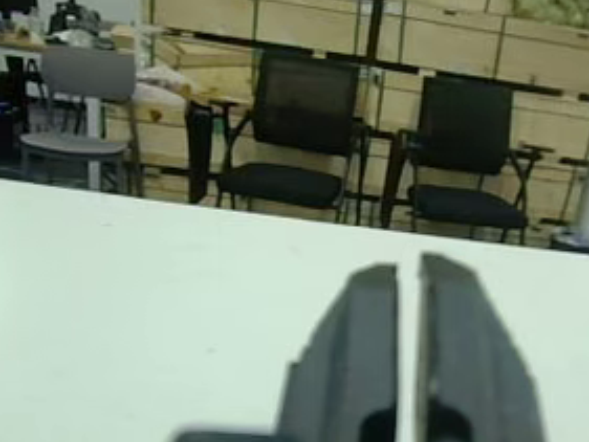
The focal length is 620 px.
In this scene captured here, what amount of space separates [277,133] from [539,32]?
108.9 cm

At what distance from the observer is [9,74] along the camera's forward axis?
330.2cm

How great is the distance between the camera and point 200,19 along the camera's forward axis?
2.827 meters

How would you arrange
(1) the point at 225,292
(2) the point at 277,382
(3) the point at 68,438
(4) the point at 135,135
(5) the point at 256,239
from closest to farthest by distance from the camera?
1. (3) the point at 68,438
2. (2) the point at 277,382
3. (1) the point at 225,292
4. (5) the point at 256,239
5. (4) the point at 135,135

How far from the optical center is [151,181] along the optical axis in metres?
2.651

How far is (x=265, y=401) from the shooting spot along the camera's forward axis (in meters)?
0.312

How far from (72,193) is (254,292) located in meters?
0.292

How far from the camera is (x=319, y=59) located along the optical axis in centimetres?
240.5

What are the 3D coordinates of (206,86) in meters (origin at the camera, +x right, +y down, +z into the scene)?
(-0.346, -0.535, 2.767)

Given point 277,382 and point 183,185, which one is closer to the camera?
point 277,382

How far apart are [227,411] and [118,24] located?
3352 millimetres

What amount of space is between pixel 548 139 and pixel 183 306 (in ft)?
7.838

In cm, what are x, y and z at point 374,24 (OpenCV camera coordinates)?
(32.4, -77.1, 260.2)

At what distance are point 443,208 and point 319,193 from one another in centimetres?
45.9

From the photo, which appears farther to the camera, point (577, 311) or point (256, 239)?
point (256, 239)

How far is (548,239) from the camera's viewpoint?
2.583 meters

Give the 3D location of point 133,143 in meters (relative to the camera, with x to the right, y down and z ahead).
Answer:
(-0.610, -0.284, 2.619)

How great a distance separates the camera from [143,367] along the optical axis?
339mm

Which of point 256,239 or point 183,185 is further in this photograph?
point 183,185

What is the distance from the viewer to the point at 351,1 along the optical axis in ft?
8.694

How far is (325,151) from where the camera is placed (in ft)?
8.035

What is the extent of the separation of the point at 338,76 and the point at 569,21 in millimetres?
1011

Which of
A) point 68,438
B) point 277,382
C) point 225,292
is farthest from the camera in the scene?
point 225,292
